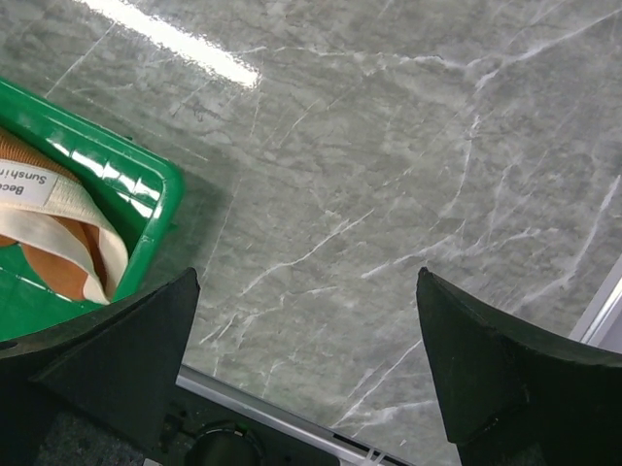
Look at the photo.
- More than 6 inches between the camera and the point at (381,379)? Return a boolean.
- true
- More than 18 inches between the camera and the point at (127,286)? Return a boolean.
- false
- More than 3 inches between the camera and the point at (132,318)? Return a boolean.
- true
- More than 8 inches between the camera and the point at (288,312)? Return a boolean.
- true
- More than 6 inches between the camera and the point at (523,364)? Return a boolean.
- false
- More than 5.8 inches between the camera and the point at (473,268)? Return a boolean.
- true
